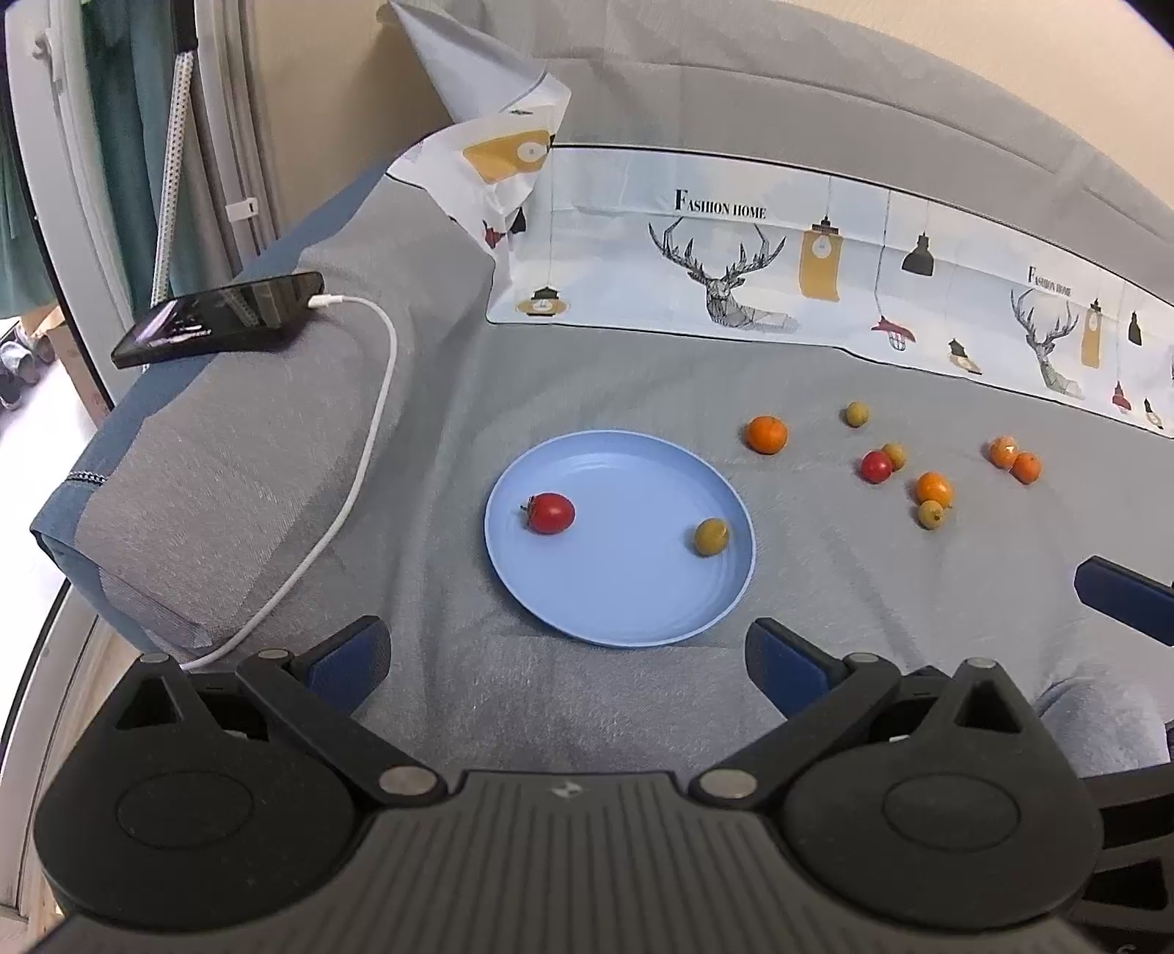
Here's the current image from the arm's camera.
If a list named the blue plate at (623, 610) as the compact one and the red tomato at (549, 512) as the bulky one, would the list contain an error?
Yes.

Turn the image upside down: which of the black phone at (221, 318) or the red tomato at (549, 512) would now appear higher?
The red tomato.

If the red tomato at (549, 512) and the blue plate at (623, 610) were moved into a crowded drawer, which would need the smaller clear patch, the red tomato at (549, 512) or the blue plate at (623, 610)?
The red tomato.

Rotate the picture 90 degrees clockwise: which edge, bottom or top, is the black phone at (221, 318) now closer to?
Top.

